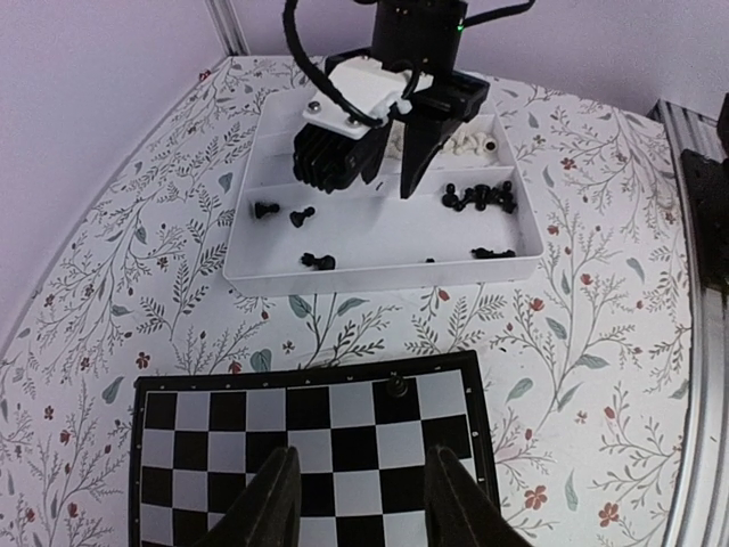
(1) What's the z-distance of point (381,253) from the camera?
Solution: about 341 mm
(2) Need depth of point (661,42) from the camera.
Solution: about 355 mm
(3) how about point (458,499), is it farther than 40 mm from the camera
Solution: yep
(4) Depth to point (676,158), please.
Solution: about 358 mm
(5) Which lies at the greater depth: point (627,399) or point (327,247)?
Solution: point (327,247)
(6) Please tell me the depth of point (550,18) as seen from the camera.
Solution: about 406 mm
(7) Compute the norm of the vector from point (550,18) to point (661,42).
Solution: about 163 mm
